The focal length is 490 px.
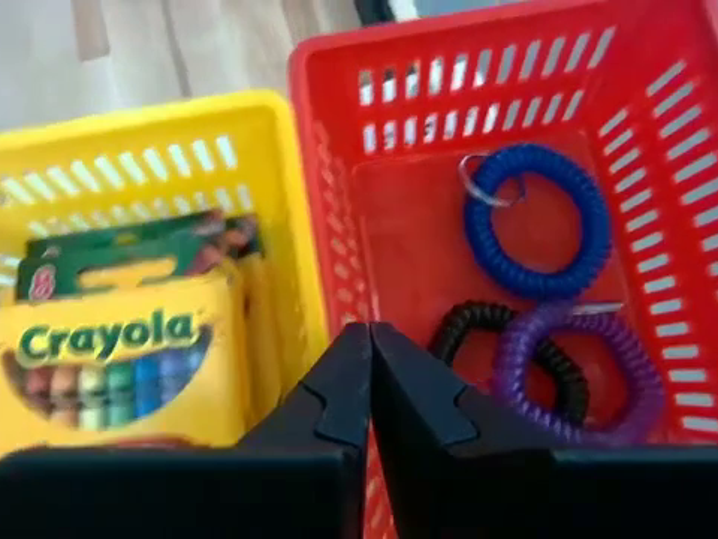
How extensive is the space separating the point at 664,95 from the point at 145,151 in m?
0.201

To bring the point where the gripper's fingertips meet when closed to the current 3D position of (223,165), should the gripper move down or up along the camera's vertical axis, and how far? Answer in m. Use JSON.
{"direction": "up", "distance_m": 0.049}

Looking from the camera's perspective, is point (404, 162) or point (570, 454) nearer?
point (570, 454)

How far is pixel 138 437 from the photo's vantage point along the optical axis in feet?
0.407

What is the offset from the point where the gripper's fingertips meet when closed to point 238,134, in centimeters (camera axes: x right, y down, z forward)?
(-3.7, -5.5, 2.3)

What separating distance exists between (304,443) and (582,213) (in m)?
0.229

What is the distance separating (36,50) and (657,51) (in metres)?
0.393

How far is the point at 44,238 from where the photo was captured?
152 mm

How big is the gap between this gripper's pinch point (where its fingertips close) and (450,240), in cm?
14.7

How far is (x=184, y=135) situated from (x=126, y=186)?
2.8 cm

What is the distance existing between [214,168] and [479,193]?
14.2 centimetres

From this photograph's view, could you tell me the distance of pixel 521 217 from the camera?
25.3 centimetres

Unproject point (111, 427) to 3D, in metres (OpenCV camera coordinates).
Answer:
(-0.065, 0.042, 0.125)

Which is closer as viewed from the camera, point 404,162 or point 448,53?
point 448,53

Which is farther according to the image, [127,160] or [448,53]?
[448,53]

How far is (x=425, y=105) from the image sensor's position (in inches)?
8.16

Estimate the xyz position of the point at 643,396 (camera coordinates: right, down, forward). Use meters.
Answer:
(0.127, 0.057, 0.224)

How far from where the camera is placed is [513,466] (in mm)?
45

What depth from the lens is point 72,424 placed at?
0.411ft

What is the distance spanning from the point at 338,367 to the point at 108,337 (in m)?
0.082

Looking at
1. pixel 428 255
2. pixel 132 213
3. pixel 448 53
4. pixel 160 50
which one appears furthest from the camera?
pixel 160 50

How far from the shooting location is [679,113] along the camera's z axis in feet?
0.649

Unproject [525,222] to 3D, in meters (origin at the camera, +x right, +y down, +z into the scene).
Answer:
(0.084, -0.024, 0.253)

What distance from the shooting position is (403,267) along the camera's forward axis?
0.793 feet

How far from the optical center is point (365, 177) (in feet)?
0.814

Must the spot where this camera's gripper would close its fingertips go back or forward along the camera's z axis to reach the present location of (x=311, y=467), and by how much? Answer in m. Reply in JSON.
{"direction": "back", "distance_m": 0.075}

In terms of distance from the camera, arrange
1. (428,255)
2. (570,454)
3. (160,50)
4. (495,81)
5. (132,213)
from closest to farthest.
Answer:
(570,454), (132,213), (495,81), (428,255), (160,50)
